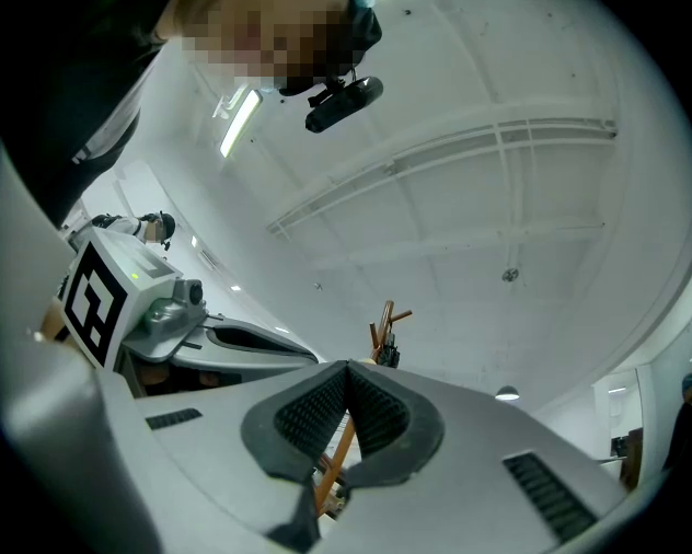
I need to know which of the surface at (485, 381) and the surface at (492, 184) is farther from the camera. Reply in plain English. That would be the surface at (485, 381).
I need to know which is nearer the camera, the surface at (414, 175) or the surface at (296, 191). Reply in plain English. Pretty sure it's the surface at (414, 175).
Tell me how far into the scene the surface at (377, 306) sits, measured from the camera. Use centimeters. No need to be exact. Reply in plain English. Depth: 393 cm.
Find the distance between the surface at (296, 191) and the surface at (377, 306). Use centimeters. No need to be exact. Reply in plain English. Best guess: 301 cm.
